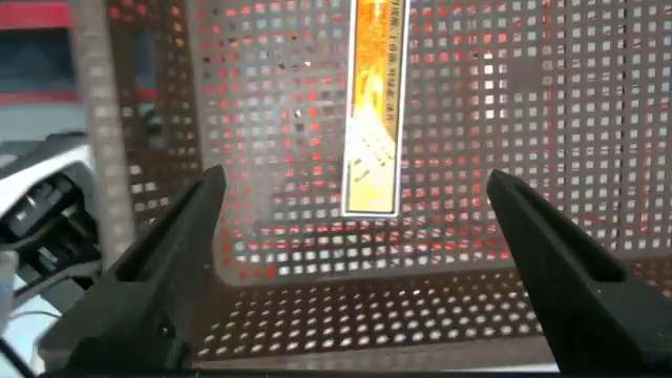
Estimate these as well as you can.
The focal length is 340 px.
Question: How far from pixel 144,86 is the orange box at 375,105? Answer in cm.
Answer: It comes to 15.5 cm.

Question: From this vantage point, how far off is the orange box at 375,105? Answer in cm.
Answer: That's 25.6 cm.

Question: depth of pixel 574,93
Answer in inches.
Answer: Depth: 10.4 in.

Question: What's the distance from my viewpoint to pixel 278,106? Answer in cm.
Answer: Depth: 26.2 cm.

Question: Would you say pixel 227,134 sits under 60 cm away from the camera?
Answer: yes

